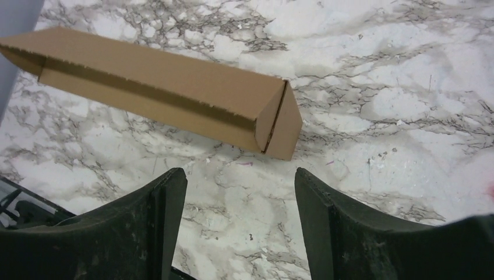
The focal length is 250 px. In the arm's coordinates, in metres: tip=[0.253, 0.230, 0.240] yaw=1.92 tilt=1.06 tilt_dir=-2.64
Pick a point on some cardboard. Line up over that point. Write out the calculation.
Cardboard: at (229, 103)
Spot straight below the gripper: (288, 178)
Error right in the picture ≈ -0.009 m
Error up in the picture ≈ 0.046 m
Picture right, in the arm's axes = (cos(yaw), sin(yaw)) = (cos(1.92), sin(1.92)) = (-0.342, 0.940)
Picture up, in the arm's axes = (-sin(yaw), cos(yaw)) = (-0.940, -0.342)
Move = error right * picture right + error up * picture up = -0.009 * (-0.342, 0.940) + 0.046 * (-0.940, -0.342) = (-0.040, -0.024) m
Target = tip + move = (0.253, 0.230) + (-0.040, -0.024) = (0.213, 0.206) m
Distance to move = sqrt((-0.040)^2 + (-0.024)^2) = 0.047 m
Already lined up (within 0.02 m)? 0.047 >= 0.02, so no
